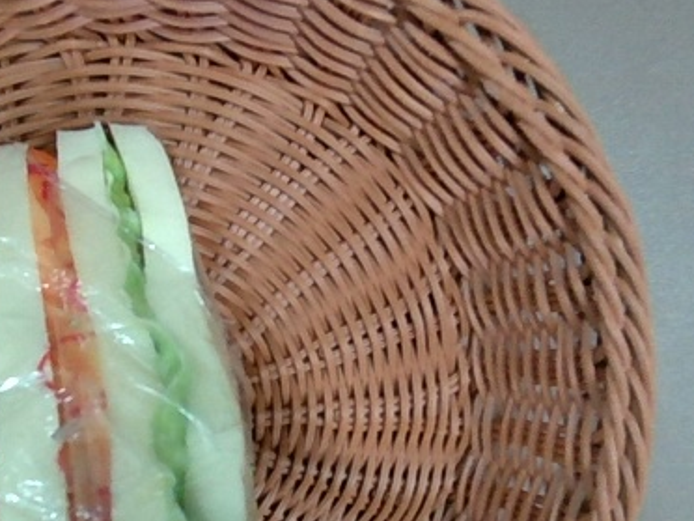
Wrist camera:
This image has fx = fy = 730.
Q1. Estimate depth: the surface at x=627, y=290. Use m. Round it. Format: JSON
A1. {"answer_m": 0.19}

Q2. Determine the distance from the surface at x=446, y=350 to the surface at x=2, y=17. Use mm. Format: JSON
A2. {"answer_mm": 160}

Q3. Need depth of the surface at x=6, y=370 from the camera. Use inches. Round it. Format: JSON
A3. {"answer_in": 6}

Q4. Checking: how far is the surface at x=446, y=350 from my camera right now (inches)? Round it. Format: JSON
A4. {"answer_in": 9}

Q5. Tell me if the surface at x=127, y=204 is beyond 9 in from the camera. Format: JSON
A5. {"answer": false}

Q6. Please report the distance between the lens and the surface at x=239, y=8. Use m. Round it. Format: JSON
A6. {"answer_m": 0.19}

